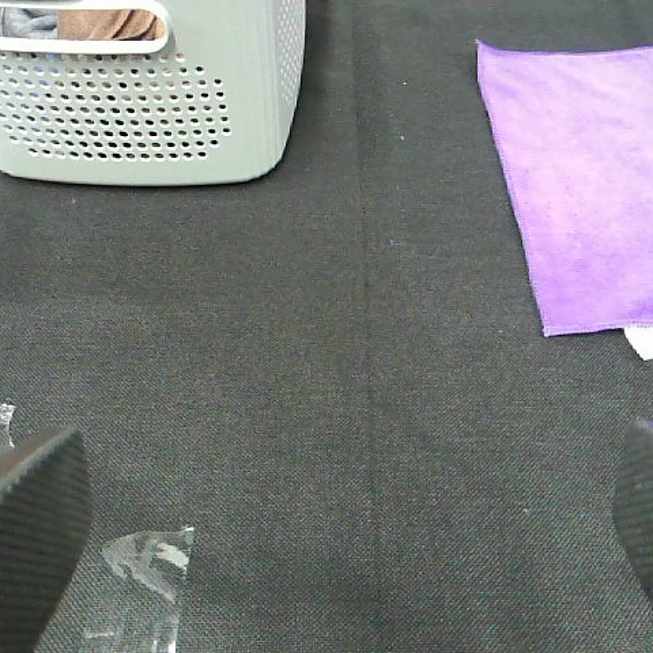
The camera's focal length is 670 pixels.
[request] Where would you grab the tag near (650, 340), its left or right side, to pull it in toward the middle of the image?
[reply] left
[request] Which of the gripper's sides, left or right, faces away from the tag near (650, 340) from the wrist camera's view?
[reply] left
